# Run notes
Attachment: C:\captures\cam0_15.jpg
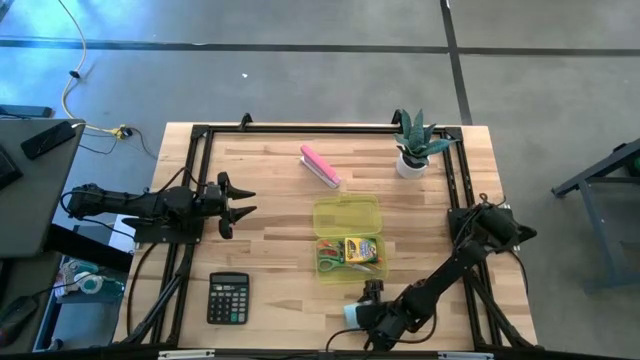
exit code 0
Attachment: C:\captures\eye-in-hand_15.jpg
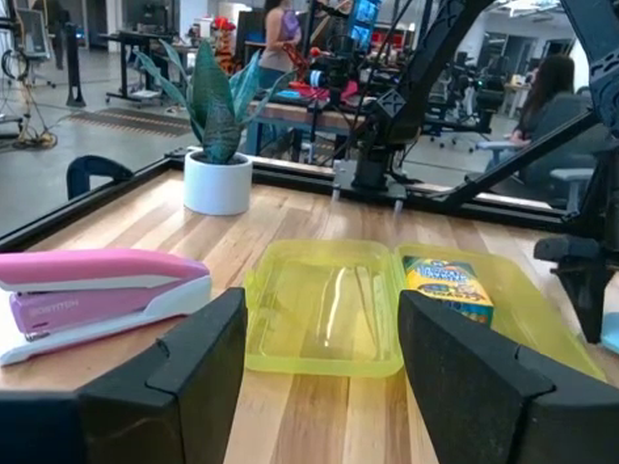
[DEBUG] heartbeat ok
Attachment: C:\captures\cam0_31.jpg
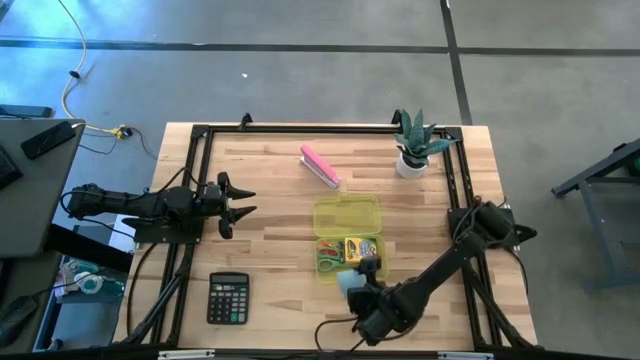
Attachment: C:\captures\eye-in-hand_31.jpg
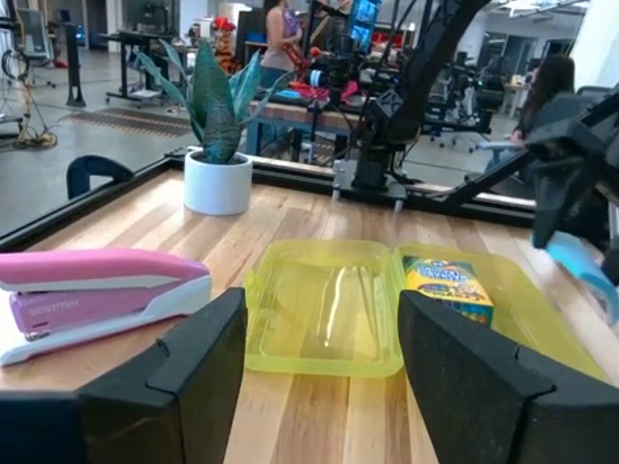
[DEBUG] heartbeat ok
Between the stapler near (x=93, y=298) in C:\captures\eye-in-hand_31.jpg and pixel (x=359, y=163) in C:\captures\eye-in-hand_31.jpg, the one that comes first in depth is the stapler near (x=93, y=298) in C:\captures\eye-in-hand_31.jpg.
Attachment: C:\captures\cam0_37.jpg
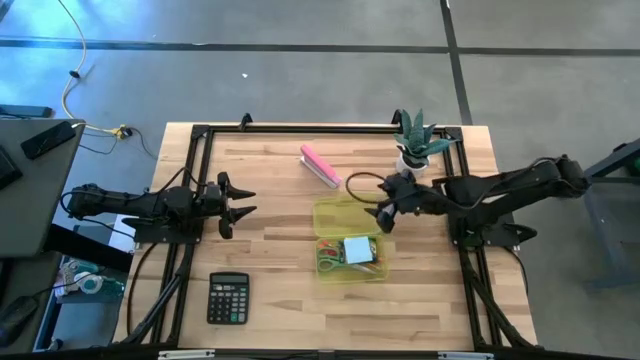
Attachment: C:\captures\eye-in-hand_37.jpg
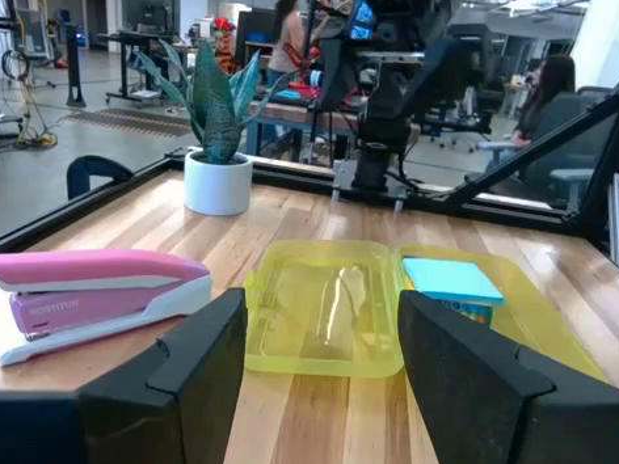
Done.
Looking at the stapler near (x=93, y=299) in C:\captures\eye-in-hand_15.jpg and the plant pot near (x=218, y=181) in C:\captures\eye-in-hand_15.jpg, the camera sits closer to the stapler.
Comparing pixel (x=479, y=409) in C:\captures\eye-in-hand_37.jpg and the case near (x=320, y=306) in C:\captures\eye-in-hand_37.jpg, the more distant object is the case near (x=320, y=306) in C:\captures\eye-in-hand_37.jpg.
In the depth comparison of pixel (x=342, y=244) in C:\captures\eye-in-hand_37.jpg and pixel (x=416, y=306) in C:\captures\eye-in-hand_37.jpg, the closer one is pixel (x=416, y=306) in C:\captures\eye-in-hand_37.jpg.
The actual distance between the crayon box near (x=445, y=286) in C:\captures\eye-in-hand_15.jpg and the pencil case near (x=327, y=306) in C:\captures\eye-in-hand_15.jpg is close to 0.113 meters.
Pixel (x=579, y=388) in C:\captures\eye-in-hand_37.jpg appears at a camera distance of 0.062 meters.
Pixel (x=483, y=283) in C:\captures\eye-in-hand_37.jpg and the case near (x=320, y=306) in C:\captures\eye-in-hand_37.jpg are 0.155 meters apart.
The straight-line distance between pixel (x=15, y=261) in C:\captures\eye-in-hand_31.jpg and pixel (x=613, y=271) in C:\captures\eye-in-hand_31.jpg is 0.460 meters.
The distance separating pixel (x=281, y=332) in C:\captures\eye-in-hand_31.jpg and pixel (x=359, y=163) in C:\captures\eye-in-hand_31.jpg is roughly 0.429 meters.
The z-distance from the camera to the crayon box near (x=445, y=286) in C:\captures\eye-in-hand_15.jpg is 0.400 meters.
